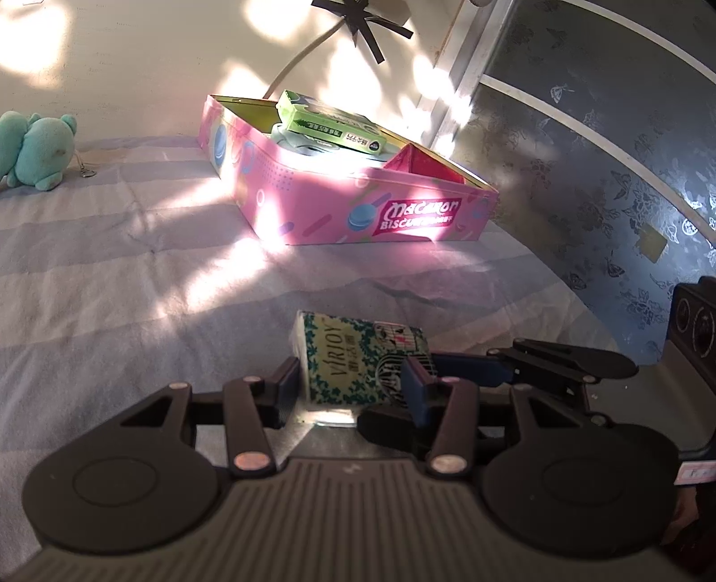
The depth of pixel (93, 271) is 0.16 metres.
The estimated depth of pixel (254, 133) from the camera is 0.25 metres.
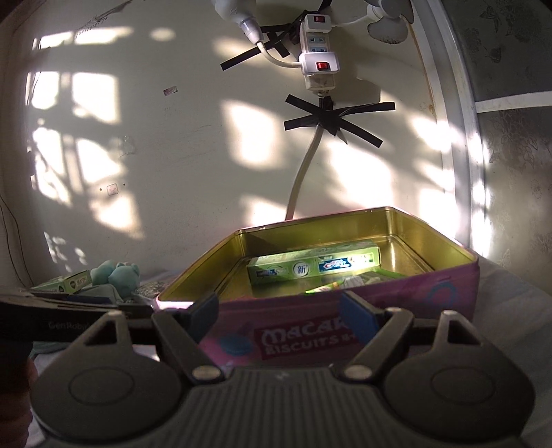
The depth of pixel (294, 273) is 0.39 metres.
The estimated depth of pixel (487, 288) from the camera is 0.23 metres.
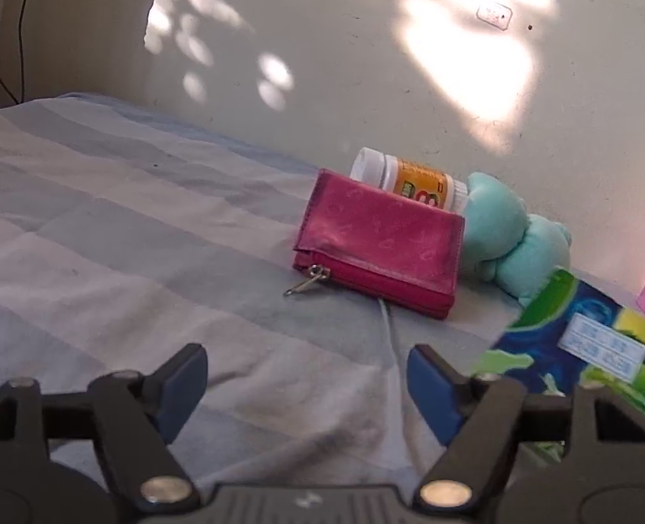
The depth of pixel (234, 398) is 0.18 metres.
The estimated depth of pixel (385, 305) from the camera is 0.28 metres.
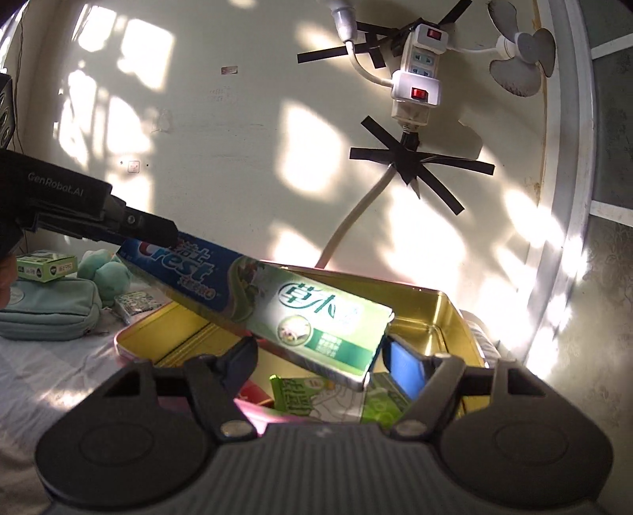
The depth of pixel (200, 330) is 0.34 metres.
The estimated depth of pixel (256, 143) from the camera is 0.44 metres.
